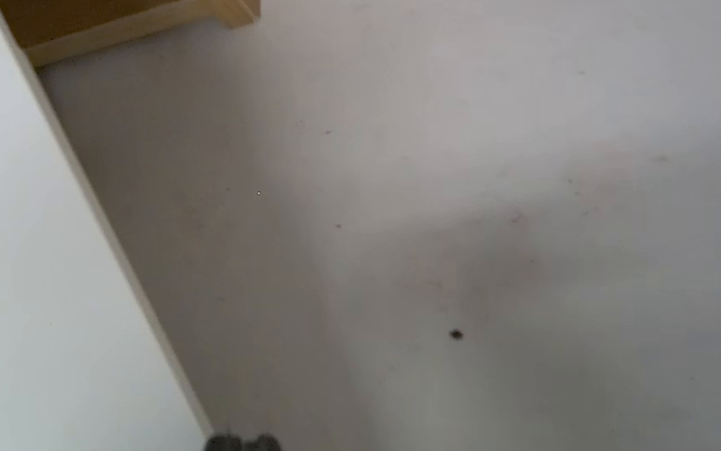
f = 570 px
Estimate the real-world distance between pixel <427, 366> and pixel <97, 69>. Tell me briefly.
Close to 14.3 cm.
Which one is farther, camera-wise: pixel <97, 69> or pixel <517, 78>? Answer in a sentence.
The farther one is pixel <97, 69>.
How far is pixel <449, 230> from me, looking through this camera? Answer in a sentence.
That's 15.1 cm.
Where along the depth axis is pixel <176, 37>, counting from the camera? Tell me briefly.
18.3 cm.
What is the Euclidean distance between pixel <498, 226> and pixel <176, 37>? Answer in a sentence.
It's about 11.6 cm.
